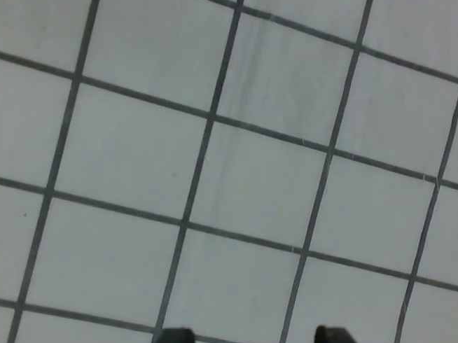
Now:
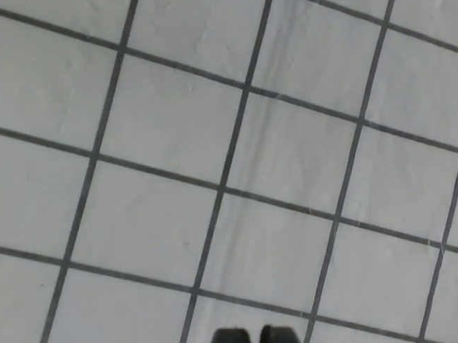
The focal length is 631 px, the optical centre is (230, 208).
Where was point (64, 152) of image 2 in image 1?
[44, 73]
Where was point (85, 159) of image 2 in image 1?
[67, 82]
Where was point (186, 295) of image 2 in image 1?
[175, 228]
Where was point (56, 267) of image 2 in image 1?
[39, 196]
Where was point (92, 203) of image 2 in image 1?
[75, 129]
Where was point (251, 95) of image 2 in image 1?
[243, 16]
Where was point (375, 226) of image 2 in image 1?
[370, 159]
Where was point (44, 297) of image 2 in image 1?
[26, 227]
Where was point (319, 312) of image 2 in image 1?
[311, 247]
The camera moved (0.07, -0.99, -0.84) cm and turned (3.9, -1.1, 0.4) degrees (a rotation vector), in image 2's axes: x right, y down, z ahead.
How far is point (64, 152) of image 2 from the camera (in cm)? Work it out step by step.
Same point in image 1: (44, 73)
Lens distortion: small
With the camera's turn undone = (44, 73) rotated by (-3.9, 1.1, -0.4) degrees = (58, 119)
Disparity in y = 119 - 152 = -33 px
Pixels from centre = 119 - 208 = -89 px
Depth = (focal length · move down - pixels from centre · move ahead) / disparity = (631 · (-0.99) - (-89) · (-0.84)) / (-33) = (-624.69 - 74.76) / (-33) = -699.45 / (-33) = 21.2 cm
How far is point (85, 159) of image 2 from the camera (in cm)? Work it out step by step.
Same point in image 1: (67, 82)
Lens distortion: small
With the camera's turn undone = (67, 82) rotated by (-3.9, 1.1, -0.4) degrees = (81, 128)
Disparity in y = 128 - 159 = -31 px
Pixels from centre = 128 - 208 = -80 px
Depth = (focal length · move down - pixels from centre · move ahead) / disparity = (631 · (-0.99) - (-80) · (-0.84)) / (-31) = (-624.69 - 67.2) / (-31) = -691.89 / (-31) = 22.3 cm
